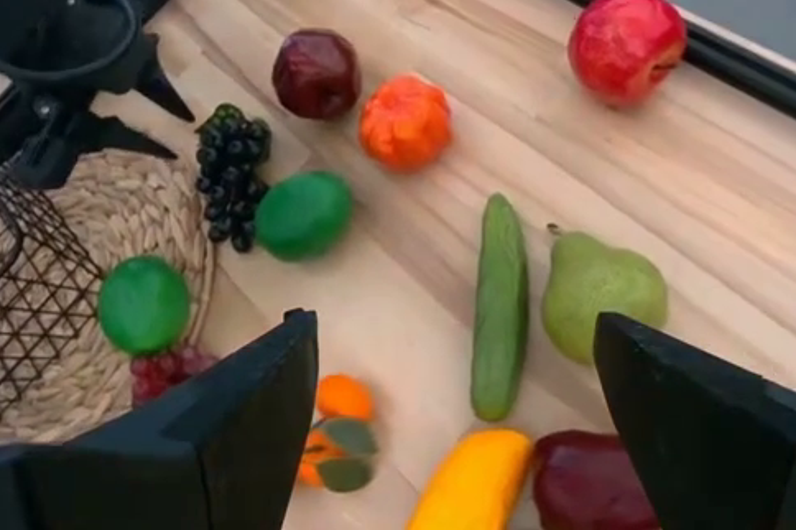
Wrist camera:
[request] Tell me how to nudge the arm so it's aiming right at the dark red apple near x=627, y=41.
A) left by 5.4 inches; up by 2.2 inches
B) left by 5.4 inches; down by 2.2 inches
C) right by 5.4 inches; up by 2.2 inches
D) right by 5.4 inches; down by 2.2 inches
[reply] C
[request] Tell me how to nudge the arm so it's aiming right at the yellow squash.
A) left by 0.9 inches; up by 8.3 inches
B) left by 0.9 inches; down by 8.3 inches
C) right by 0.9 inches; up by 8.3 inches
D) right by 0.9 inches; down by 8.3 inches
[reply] D
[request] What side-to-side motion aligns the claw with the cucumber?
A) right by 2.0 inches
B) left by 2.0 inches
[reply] A
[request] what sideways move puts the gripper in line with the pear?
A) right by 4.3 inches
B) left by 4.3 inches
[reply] A
